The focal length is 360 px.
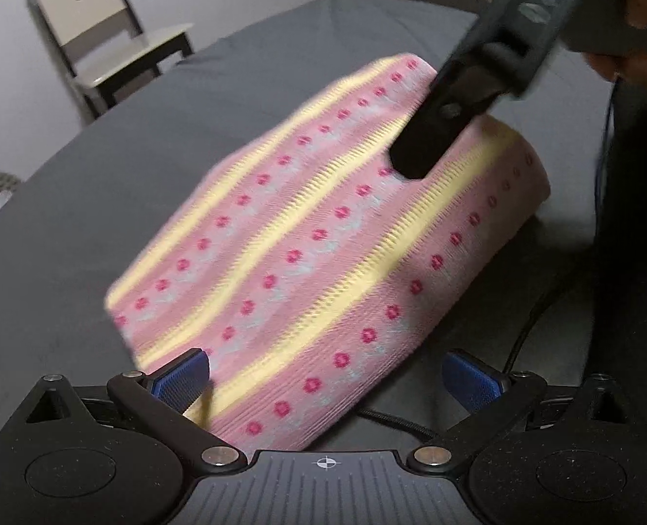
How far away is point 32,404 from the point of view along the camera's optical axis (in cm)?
6.8

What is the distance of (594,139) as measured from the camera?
0.916 feet

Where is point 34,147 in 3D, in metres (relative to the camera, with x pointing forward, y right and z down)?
(1.205, -1.300, -0.522)

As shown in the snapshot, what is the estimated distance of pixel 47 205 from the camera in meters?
0.372

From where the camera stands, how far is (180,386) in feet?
0.383

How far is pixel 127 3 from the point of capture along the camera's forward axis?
112.2 centimetres

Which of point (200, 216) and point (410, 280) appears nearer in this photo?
point (410, 280)

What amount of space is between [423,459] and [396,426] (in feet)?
0.429

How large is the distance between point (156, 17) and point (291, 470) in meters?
1.916

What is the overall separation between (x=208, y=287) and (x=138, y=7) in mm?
1753

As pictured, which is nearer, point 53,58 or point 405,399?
point 405,399

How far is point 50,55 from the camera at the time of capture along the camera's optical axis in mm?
1047

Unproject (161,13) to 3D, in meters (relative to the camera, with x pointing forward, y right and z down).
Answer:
(1.324, -0.774, -1.190)

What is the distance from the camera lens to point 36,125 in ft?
3.821

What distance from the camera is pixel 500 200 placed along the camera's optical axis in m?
0.199

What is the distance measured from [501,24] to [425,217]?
0.114 meters

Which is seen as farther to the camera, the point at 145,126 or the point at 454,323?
the point at 145,126

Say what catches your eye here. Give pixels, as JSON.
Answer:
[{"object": "folded knit", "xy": [327, 239]}]
